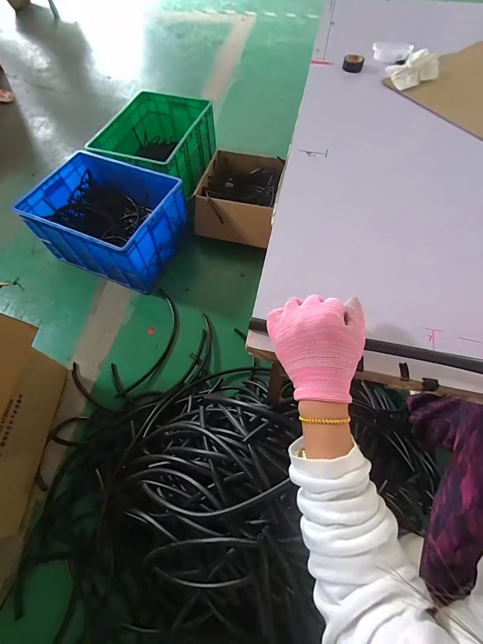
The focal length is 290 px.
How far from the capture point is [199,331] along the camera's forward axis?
1.107 meters

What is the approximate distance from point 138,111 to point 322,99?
1.186 meters

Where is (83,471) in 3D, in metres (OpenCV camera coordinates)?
(-0.464, 0.438, 0.859)

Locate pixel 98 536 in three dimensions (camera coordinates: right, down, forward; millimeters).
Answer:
(-372, 557, 761)

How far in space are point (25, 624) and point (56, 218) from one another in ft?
4.229

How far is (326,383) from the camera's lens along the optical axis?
0.294m

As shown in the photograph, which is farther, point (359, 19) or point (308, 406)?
point (359, 19)

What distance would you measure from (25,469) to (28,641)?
382 millimetres

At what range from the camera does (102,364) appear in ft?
3.494

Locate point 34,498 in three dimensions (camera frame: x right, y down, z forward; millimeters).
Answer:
(-608, 519, 862)

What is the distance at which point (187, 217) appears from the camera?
4.361 feet

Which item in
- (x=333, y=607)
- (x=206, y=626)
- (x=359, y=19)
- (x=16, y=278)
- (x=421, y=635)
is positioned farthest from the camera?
(x=16, y=278)

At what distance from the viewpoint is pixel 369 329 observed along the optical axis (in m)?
0.352

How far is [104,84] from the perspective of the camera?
208.9cm

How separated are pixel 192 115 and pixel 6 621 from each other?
6.462 feet

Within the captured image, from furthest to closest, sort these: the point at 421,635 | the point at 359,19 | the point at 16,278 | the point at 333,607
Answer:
1. the point at 16,278
2. the point at 359,19
3. the point at 333,607
4. the point at 421,635

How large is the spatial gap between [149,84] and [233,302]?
2122 millimetres

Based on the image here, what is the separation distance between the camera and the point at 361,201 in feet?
2.733

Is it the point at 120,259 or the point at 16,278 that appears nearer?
the point at 120,259

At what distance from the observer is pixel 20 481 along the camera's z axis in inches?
32.09

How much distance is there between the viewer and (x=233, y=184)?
1381 millimetres

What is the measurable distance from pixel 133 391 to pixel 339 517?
0.878 m

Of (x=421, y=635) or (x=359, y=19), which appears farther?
(x=359, y=19)
